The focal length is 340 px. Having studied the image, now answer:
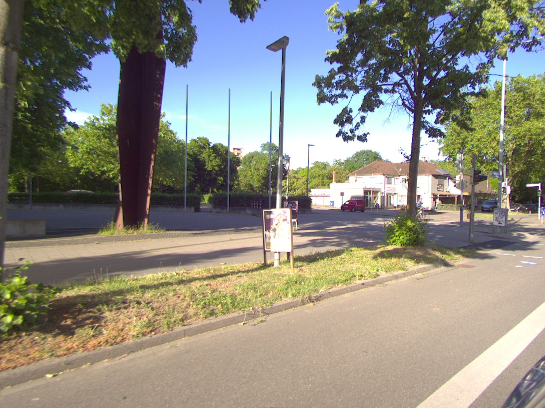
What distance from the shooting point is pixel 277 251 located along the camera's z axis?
23.8 feet

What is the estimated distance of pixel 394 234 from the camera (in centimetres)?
977

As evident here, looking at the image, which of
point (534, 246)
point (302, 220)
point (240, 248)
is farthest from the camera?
point (302, 220)

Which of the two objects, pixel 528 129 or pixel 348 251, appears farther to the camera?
pixel 528 129

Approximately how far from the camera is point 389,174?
223 feet

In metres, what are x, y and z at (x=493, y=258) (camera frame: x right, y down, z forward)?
(6.18, 1.47, 9.50)

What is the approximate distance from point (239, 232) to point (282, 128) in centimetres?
627

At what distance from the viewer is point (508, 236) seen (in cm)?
1561

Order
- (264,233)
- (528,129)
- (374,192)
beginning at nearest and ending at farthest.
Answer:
(264,233)
(528,129)
(374,192)

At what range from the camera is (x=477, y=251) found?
10623 mm

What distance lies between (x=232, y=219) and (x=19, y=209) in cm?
1599

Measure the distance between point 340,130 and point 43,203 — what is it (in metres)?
25.6

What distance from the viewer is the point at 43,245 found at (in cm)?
860

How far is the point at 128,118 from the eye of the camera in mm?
11925

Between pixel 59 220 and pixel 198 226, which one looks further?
pixel 59 220

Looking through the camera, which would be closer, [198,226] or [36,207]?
[198,226]

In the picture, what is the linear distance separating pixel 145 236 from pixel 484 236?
1408 cm

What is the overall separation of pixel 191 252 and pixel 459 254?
24.7 feet

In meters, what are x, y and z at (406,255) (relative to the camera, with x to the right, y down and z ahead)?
(3.34, 1.23, 8.47)

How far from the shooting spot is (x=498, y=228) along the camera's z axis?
1853cm

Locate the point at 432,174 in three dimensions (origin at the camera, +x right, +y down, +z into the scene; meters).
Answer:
(30.25, -5.27, 63.85)

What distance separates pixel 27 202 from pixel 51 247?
73.3 feet

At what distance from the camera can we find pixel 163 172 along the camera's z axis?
1565 inches
